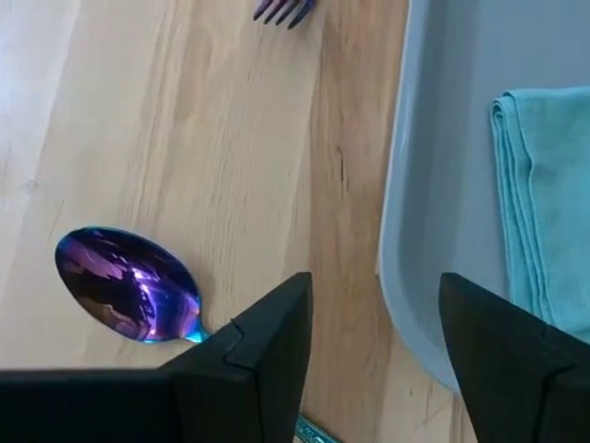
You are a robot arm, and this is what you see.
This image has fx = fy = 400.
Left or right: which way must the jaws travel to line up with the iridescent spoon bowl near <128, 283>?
left
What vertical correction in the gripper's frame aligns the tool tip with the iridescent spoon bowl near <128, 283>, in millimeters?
26 mm down
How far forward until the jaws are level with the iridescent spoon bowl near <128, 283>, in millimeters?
53 mm
